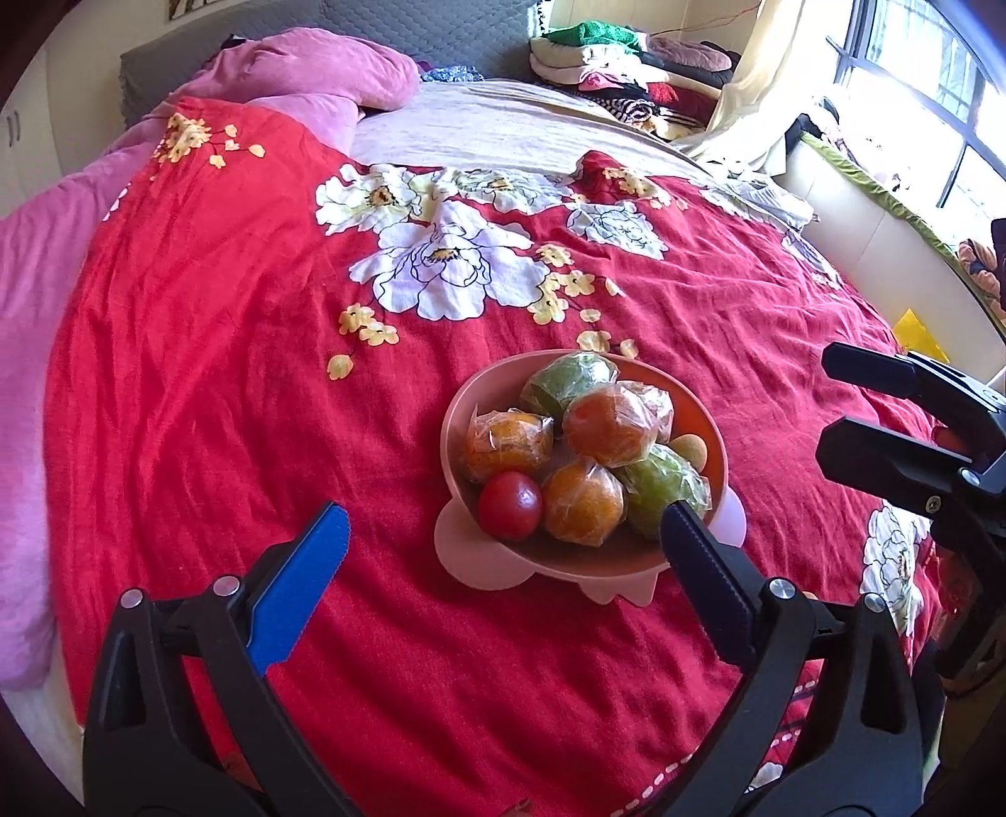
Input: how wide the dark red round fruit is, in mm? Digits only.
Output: 28
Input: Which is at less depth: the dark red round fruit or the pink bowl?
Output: dark red round fruit
